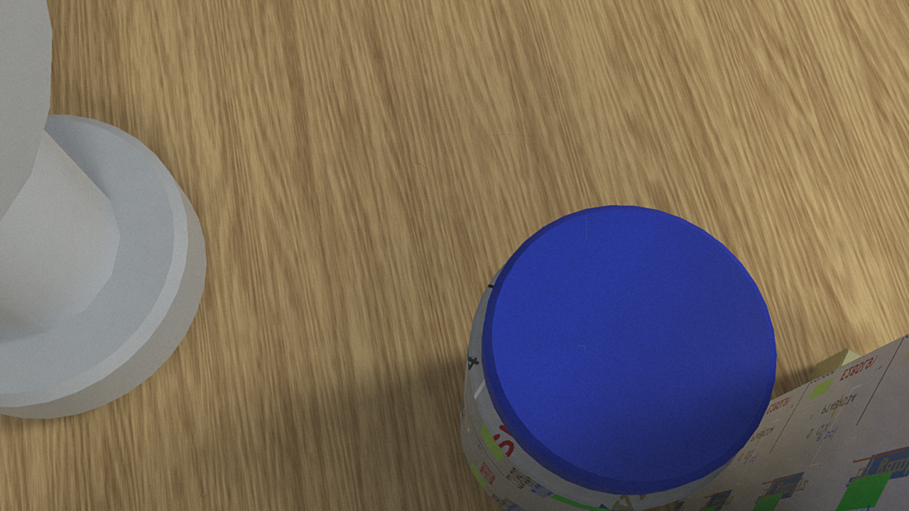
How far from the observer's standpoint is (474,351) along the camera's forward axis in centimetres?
21.9

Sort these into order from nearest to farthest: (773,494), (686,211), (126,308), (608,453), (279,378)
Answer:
1. (608,453)
2. (773,494)
3. (126,308)
4. (279,378)
5. (686,211)

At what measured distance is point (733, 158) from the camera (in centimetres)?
37.7

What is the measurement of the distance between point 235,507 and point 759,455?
190 millimetres

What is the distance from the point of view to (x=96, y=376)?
31.0cm

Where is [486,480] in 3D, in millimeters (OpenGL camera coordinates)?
(11, -77, -295)

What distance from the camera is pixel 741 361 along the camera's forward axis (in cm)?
20.0

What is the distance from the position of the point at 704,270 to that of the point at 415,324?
16.4 cm

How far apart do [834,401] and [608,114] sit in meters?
0.191

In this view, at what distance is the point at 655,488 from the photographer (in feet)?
0.630

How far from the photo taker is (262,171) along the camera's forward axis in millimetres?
373

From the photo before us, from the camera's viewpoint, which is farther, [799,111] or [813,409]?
[799,111]

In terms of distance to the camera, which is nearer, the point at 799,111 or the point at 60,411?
the point at 60,411

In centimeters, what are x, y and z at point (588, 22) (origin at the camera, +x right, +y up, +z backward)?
(6.2, 10.8, -40.0)

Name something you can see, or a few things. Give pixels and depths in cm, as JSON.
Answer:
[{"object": "jar", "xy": [614, 365], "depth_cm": 20.0}]

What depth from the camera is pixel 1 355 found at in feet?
1.014

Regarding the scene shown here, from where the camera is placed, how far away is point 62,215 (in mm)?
278

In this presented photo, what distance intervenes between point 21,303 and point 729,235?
0.273 metres
